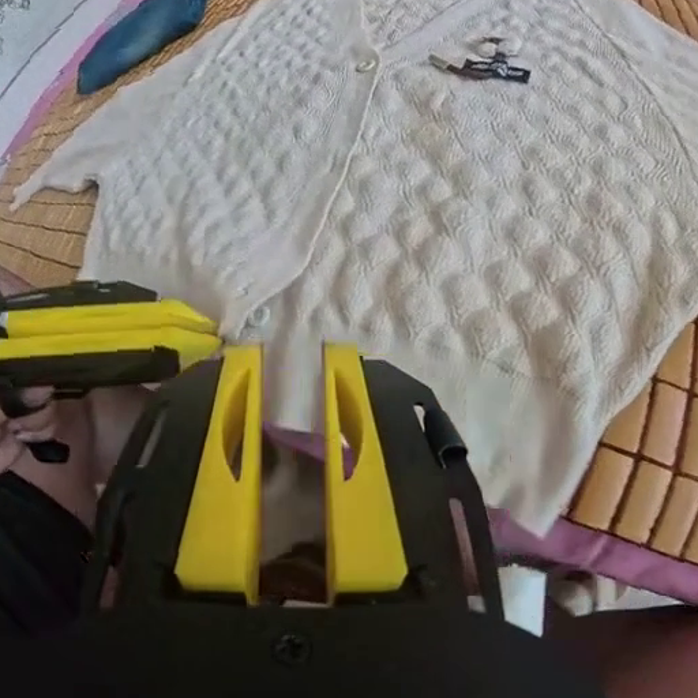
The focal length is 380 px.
Query: checking depth order, pixel (476, 104) or pixel (387, 575) nearer the camera?
Result: Closer: pixel (387, 575)
Query: checking depth order, pixel (487, 274) or pixel (284, 169) nearer the camera?
Result: Closer: pixel (487, 274)
Query: checking depth order, pixel (93, 183) or pixel (378, 53) nearer the camera?
Result: Closer: pixel (378, 53)
Query: Estimate the camera's range to pixel (239, 176). Use millimetres.
Result: Close to 281 mm.
Query: Any idea how far pixel (284, 169) is from pixel (487, 274)? Use millimetres.
Result: Around 168 mm, point to point.
